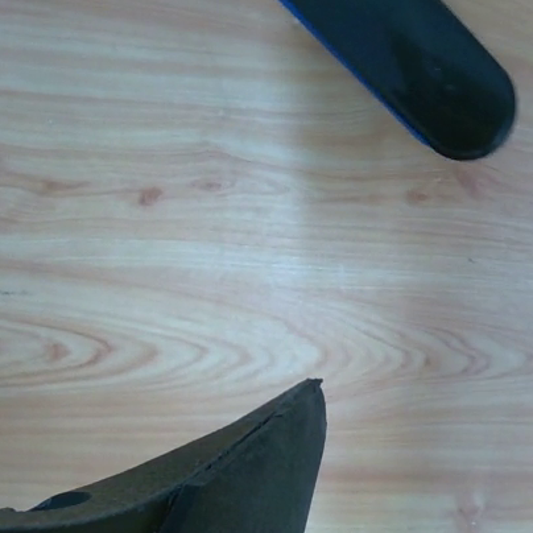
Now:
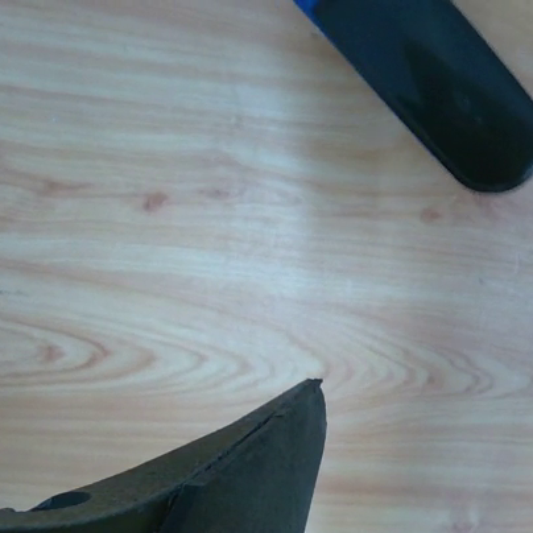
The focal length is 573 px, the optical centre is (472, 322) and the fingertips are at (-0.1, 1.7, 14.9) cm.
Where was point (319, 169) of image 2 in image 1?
[307, 157]
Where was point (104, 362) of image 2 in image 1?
[109, 358]
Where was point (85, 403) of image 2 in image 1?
[91, 400]
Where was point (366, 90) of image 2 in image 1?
[346, 75]
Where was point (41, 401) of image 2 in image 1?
[48, 400]
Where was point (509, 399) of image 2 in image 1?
[506, 378]
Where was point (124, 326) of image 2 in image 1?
[126, 321]
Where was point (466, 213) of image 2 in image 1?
[451, 193]
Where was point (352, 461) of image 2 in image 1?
[359, 447]
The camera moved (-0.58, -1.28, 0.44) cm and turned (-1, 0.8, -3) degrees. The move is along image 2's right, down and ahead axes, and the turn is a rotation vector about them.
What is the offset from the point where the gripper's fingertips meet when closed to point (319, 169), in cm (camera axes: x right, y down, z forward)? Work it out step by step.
Match in image 1: (307, 157)
Lens distortion: small
Corrected for the turn = (307, 157) rotated by (1, -0.8, 3) degrees = (307, 137)
Disparity in y = 137 - 169 = -32 px
Pixels from centre = 137 - 322 = -185 px
Depth = (focal length * move down - pixels from centre * move ahead) / disparity = (573 * (-1.28) - (-185) * 0.44) / (-32) = (-733.44 - (-81.4)) / (-32) = -652.04 / (-32) = 20.4 cm
Right of the camera = (x - centre x) * depth / focal length = (319 - 472) * 20.4 / 573 = -5.4 cm
Down from the camera = (y - centre y) * depth / focal length = (169 - 322) * 20.4 / 573 = -5.4 cm
From the fingertips = (right, down, depth) - fingertips = (-5.4, -5.4, 20.4) - (-0.1, 1.7, 14.9) = (-5.3, -7.1, 5.5) cm
Between the fingers? no
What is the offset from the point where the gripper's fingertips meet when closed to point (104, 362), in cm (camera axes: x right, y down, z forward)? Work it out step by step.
Match in image 1: (109, 358)
Lens distortion: small
Corrected for the turn = (109, 358) rotated by (1, -0.8, 3) degrees = (97, 329)
Disparity in y = 329 - 362 = -33 px
Pixels from centre = 329 - 322 = 7 px
Depth = (focal length * move down - pixels from centre * move ahead) / disparity = (573 * (-1.28) - 7 * 0.44) / (-33) = (-733.44 - 3.08) / (-33) = -736.52 / (-33) = 22.3 cm
Right of the camera ~ -14.5 cm
Down from the camera ~ 1.6 cm
From the fingertips = (right, down, depth) - fingertips = (-14.5, 1.6, 22.3) - (-0.1, 1.7, 14.9) = (-14.4, -0.1, 7.4) cm
Between the fingers? no
